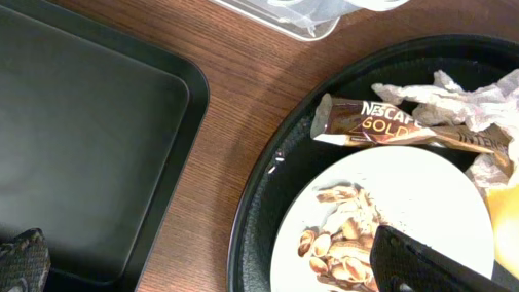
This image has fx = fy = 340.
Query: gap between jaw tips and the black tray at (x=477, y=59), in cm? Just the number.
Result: 30.3
